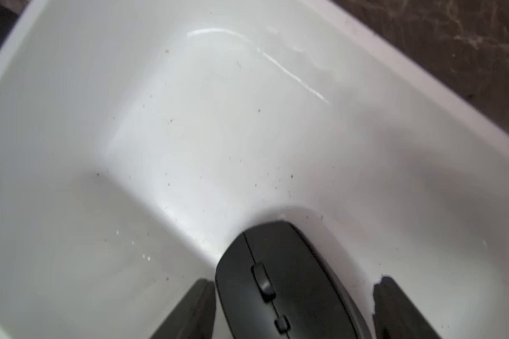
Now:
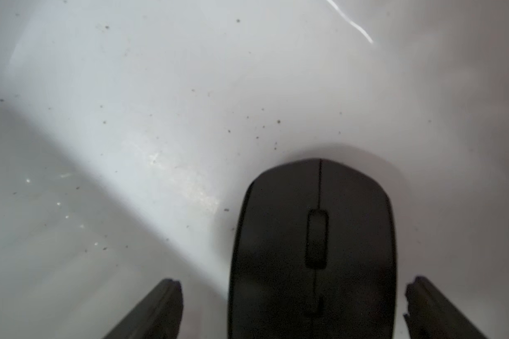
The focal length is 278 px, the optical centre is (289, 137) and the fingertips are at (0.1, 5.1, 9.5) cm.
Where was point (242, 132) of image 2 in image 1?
[264, 185]
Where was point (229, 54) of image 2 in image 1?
[254, 132]
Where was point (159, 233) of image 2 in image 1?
[206, 264]
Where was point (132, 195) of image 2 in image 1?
[187, 235]
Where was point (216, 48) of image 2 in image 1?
[244, 129]
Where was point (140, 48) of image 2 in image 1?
[193, 132]
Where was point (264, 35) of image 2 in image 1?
[277, 119]
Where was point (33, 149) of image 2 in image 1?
[119, 206]
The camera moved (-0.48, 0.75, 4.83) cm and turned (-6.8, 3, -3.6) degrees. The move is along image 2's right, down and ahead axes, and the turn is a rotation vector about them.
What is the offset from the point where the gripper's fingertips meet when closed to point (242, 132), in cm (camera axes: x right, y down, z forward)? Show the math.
In image 1: (264, 185)
Lens distortion: small, but non-square pixels can throw off triangulation
Estimated depth: about 11.3 cm
Right of the camera = (x - centre x) * depth / focal length = (242 - 289) * 11.3 / 278 = -1.9 cm
Down from the camera = (y - centre y) * depth / focal length = (132 - 137) * 11.3 / 278 = -0.2 cm
Offset = (right, down, depth) - fingertips = (-1.9, -0.2, 11.3) - (0.1, 5.1, 9.5) = (-2.0, -5.3, 1.8) cm
Would closing now pinch that exact spot? no
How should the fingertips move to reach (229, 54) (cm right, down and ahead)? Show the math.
In image 1: (254, 132)
Lens distortion: small, but non-square pixels can throw off triangulation
Estimated depth: about 10.9 cm
Right of the camera: about -2.3 cm
Down from the camera: about -3.0 cm
Offset = (right, down, depth) - fingertips = (-2.3, -3.0, 10.9) - (0.1, 5.1, 9.5) = (-2.4, -8.1, 1.4) cm
Would closing now pinch that exact spot? no
